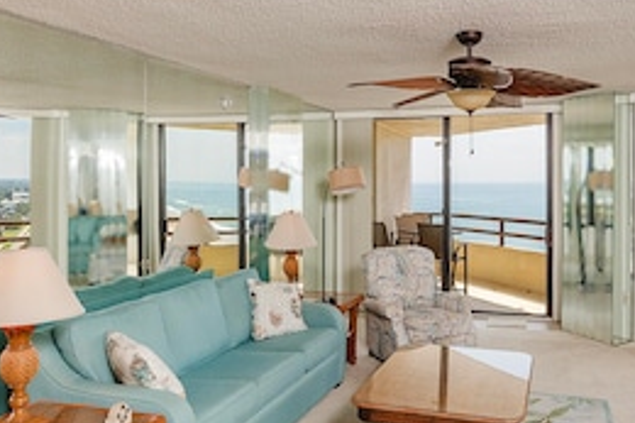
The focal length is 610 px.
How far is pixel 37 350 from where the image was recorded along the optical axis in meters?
3.05

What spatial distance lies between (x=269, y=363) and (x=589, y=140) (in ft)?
12.6

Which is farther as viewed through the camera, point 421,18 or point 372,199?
point 372,199

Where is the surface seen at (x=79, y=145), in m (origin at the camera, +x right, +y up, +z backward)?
(-1.37, 0.41, -3.84)

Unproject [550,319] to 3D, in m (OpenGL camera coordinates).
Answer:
(2.53, -1.13, -6.35)

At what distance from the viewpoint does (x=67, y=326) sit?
3120 mm

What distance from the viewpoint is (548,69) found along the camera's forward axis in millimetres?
4306

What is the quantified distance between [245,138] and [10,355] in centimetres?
302

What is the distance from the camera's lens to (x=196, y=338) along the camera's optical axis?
12.7 ft

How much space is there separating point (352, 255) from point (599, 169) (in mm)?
3036

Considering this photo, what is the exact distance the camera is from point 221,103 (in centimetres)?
515

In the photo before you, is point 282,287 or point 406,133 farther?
point 406,133

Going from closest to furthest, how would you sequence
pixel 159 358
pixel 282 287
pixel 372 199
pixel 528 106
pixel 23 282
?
pixel 23 282, pixel 159 358, pixel 282 287, pixel 528 106, pixel 372 199

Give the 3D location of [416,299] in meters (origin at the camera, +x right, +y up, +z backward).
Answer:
(0.94, -0.78, -5.55)

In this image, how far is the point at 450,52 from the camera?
373cm

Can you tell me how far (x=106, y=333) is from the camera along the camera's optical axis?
3.26 meters

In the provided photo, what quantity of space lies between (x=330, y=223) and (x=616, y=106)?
329 cm

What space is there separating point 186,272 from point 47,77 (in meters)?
1.64

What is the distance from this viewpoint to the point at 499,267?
814cm

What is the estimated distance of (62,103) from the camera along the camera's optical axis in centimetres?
368

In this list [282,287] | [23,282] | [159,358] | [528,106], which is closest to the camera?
[23,282]

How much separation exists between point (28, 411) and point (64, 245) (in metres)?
1.24

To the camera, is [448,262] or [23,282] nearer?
[23,282]
